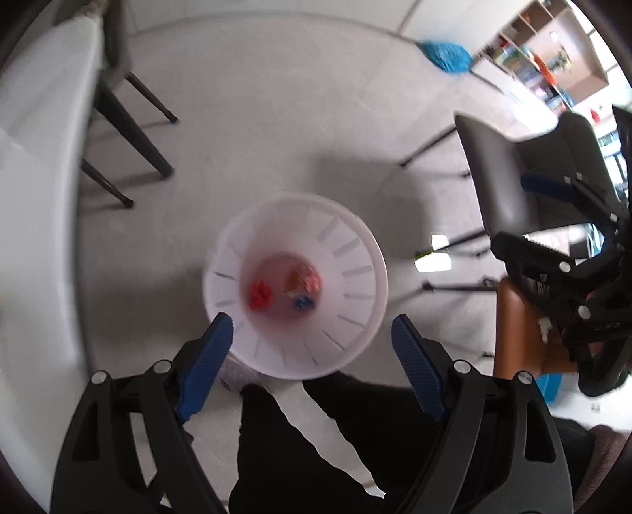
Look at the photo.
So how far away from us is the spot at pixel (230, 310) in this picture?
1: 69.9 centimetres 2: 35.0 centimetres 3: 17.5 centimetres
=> 2
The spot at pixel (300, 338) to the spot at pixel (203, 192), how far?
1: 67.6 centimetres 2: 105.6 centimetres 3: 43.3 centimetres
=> 1
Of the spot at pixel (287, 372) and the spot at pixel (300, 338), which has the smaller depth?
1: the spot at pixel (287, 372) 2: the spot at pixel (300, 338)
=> 1
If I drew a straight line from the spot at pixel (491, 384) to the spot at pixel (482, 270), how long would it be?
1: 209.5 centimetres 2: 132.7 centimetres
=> 2
